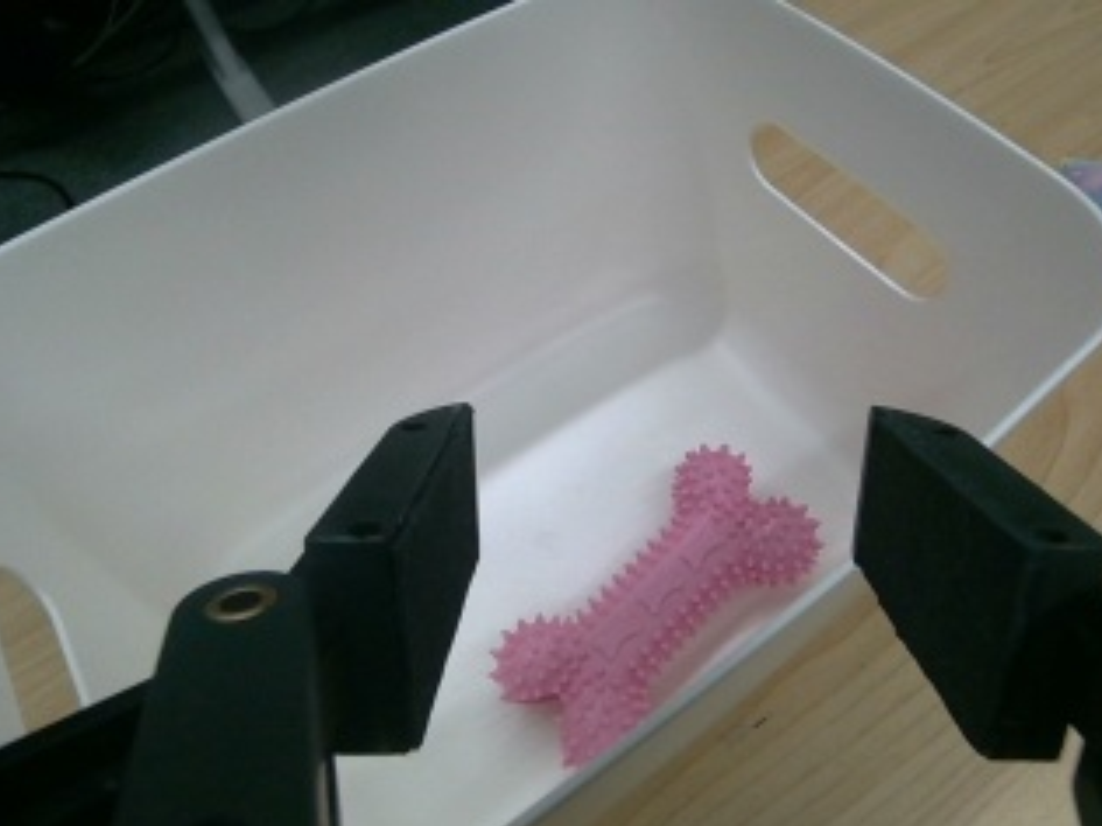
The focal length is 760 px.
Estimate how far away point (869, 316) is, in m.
0.25
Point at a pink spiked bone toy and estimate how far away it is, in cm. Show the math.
Position in the image: (659, 593)
Edge pixels: (553, 704), (763, 498)
Size in the image = sqrt((763 - 553)^2 + (704 - 498)^2) = 294 px
Actual size ≈ 9.7 cm
Distance = focal length * actual size / size in the image = 760 * 9.7 / 294 = 25.1 cm
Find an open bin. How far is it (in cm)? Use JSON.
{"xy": [288, 278], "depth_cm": 24.3}
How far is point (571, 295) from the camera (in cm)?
32.3
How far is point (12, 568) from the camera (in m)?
0.20
